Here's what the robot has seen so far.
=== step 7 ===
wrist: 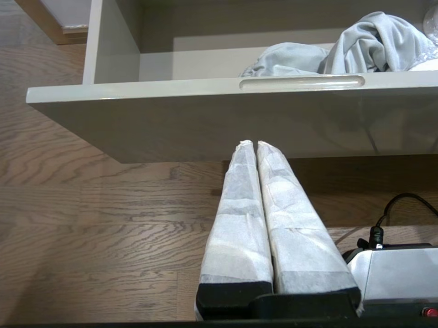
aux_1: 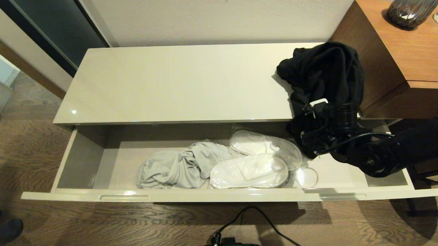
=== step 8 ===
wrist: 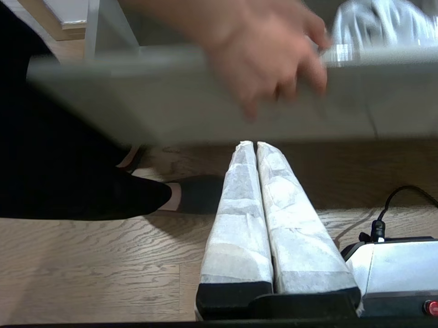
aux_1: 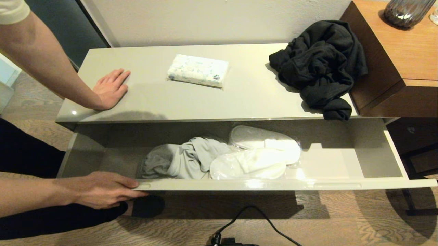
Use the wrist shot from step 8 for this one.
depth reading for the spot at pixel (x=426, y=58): 29 centimeters
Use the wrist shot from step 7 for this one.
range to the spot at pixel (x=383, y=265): 57 centimeters
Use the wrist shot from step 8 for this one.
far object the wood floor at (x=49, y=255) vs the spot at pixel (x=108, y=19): The wood floor at (x=49, y=255)
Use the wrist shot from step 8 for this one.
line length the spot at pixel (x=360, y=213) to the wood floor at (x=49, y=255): 91 centimeters
